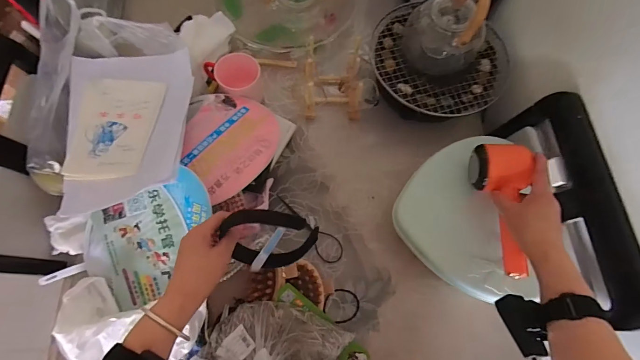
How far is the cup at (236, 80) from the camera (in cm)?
64.0
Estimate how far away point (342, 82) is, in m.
0.622
